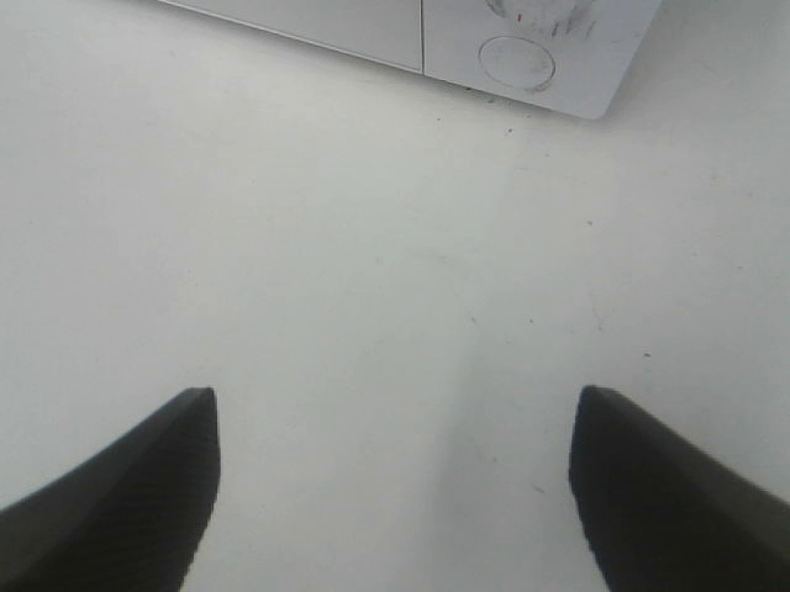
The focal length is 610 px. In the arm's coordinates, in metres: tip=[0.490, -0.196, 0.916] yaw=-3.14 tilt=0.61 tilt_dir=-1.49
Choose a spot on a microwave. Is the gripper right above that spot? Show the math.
Microwave: at (556, 54)
Going straight down, the gripper lands at: (407, 428)
Gap right in the picture ~ 0.068 m
Gap up in the picture ~ 0.162 m
Picture right, in the arm's axes = (cos(yaw), sin(yaw)) = (cos(-3.14), sin(-3.14)) = (-1.000, -0.002)
Picture up, in the arm's axes = (-sin(yaw), cos(yaw)) = (0.002, -1.000)
Move = gap right * picture right + gap up * picture up = 0.068 * (-1.000, -0.002) + 0.162 * (0.002, -1.000) = (-0.068, -0.162) m
New position = tip + move = (0.490, -0.196) + (-0.068, -0.162) = (0.422, -0.358) m
Distance to move = sqrt((-0.068)**2 + (-0.162)**2) = 0.176 m
Lined up (within 0.02 m)? 0.176 >= 0.02, so no
